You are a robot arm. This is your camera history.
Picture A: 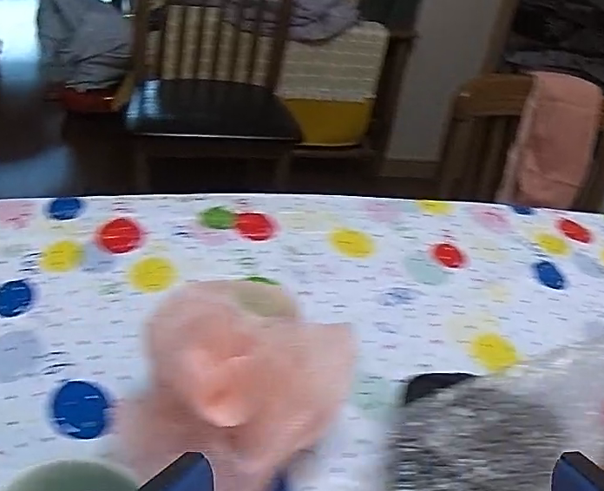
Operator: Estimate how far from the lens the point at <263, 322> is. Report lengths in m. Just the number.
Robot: 0.371
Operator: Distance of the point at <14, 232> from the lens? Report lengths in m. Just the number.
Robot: 0.550
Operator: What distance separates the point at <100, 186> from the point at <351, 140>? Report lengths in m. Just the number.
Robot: 0.844
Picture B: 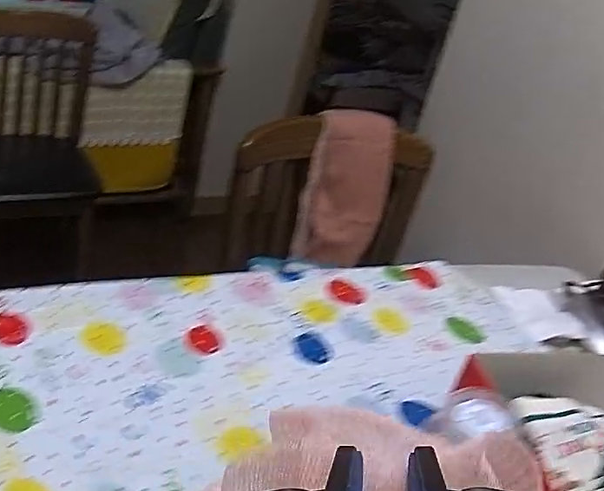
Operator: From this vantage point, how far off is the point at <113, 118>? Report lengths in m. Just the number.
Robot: 1.901
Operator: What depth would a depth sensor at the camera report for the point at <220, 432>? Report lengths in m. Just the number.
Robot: 0.516
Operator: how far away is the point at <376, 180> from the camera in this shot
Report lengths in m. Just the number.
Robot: 1.268
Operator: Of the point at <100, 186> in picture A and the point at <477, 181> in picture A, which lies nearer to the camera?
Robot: point at <477, 181> in picture A
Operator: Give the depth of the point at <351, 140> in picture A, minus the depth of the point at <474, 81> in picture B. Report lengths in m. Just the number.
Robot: 0.916
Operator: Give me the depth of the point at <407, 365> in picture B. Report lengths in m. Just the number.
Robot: 0.650
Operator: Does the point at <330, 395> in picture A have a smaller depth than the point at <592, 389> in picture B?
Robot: Yep.
